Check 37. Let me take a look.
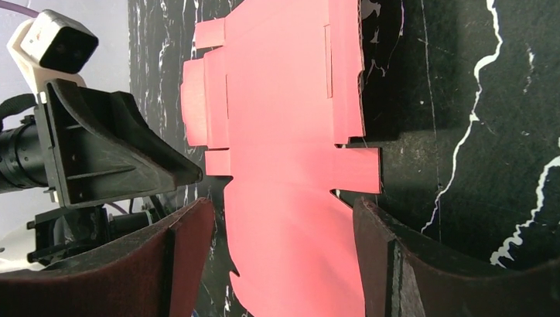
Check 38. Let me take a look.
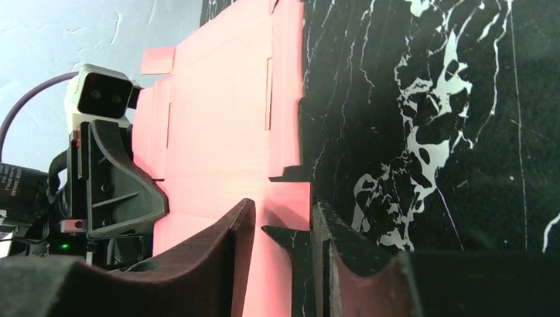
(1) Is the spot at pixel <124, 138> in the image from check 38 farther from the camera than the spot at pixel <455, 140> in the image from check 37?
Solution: Yes.
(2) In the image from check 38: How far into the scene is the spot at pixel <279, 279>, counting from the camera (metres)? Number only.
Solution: 0.147
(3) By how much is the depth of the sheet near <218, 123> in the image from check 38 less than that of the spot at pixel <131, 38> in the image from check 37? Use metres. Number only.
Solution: 0.421
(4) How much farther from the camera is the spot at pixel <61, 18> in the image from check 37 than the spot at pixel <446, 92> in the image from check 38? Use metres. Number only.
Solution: 0.128
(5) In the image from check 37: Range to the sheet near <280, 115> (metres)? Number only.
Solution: 0.202
